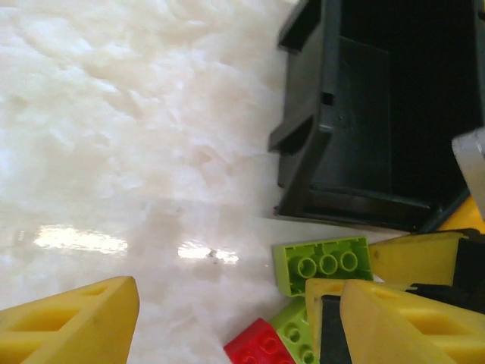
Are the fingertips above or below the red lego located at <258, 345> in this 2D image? above
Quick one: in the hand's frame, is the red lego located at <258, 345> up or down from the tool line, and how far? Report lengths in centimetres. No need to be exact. down by 9 centimetres
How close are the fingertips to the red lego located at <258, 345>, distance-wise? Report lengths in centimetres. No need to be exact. 11 centimetres
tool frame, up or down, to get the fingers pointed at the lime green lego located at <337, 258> down
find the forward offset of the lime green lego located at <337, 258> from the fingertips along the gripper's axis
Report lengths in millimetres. 91 millimetres
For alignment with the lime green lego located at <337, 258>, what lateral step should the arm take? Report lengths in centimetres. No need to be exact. right by 7 centimetres
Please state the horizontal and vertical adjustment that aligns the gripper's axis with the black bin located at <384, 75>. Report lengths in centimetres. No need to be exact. right by 13 centimetres / up by 4 centimetres
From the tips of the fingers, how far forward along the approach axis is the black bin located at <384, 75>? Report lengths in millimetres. 212 millimetres
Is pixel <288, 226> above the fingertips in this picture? yes
